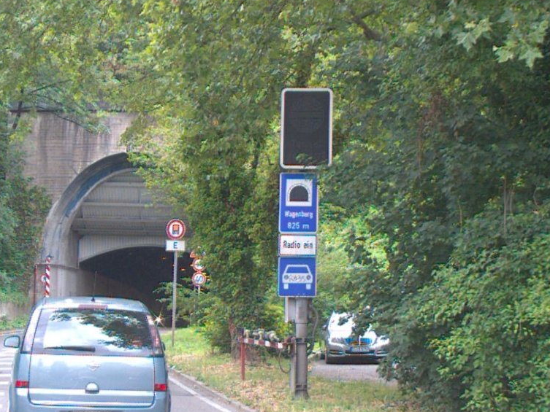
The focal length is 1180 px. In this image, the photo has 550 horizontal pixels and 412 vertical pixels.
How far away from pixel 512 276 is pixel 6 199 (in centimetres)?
6203

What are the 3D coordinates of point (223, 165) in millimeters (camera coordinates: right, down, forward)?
(-903, -673, 20649)

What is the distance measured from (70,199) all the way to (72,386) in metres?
64.2

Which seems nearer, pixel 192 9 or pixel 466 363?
pixel 466 363

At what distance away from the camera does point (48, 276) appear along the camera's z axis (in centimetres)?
7175

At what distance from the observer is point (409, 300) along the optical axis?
15.6 meters

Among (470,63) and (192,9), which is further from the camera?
(192,9)

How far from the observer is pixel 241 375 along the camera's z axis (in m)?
23.0

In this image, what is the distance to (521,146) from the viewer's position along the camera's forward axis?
1376 cm

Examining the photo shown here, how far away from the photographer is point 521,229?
13.5 metres

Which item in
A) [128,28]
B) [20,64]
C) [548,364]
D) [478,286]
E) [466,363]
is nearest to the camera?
[548,364]

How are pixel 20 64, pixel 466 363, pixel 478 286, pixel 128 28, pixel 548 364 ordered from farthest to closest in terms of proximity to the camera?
1. pixel 20 64
2. pixel 128 28
3. pixel 466 363
4. pixel 478 286
5. pixel 548 364

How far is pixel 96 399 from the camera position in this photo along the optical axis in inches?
431

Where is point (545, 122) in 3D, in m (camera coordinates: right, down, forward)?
(3.15, -0.93, 14.16)

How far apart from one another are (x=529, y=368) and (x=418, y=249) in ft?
7.84

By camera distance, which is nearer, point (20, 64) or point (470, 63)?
point (470, 63)

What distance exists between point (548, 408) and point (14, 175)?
49.9 meters

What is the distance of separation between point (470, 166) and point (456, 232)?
1011 millimetres

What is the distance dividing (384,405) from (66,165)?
57.6 meters

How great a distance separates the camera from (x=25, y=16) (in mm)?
23068

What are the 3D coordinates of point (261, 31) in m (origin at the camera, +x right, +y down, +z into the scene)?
(-0.21, -2.48, 17.81)

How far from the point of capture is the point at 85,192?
7470 centimetres

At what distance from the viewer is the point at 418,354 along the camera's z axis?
14.5m
